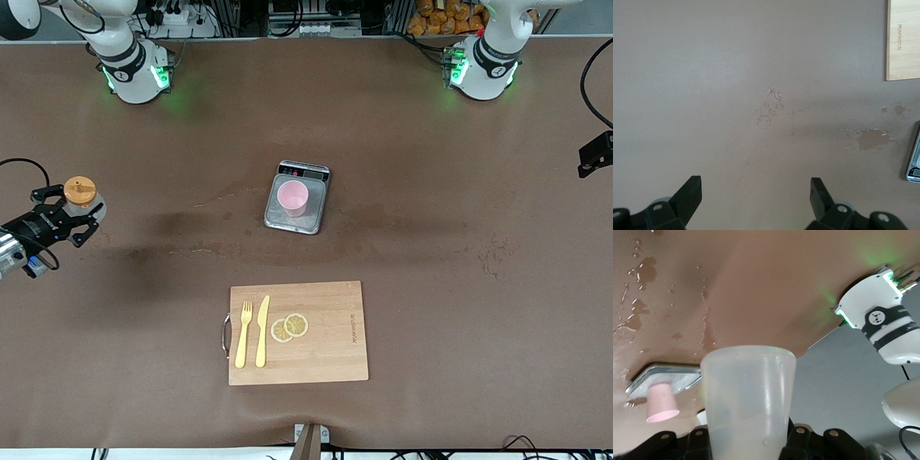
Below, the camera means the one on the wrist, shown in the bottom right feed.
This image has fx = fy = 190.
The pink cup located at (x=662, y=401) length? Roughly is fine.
around 99 millimeters
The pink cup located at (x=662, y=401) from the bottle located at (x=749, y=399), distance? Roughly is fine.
roughly 458 millimeters
